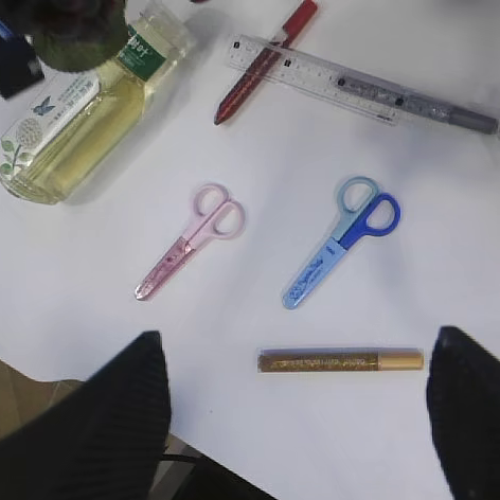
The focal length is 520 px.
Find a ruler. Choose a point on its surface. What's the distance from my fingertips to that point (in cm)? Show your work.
Where the fingertips would meet: at (294, 343), depth ≈ 12.1 cm
Ruler: at (372, 95), depth ≈ 41.6 cm
Ahead = object depth - fingertip depth = 41.6 - 12.1 = 29.5 cm
Right of the fingertips ≈ 5.9 cm
Down from the fingertips ≈ -13.6 cm
Straight-line distance = √(ahead² + right² + down²) = √(29.5² + 5.9² + (-13.6)²) = 33.0 cm
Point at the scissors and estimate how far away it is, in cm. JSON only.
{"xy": [353, 227], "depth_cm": 41.5}
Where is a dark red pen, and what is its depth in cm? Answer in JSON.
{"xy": [268, 57], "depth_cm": 44.2}
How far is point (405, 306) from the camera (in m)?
0.402
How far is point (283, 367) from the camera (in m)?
0.415
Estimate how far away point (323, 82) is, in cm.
43.2
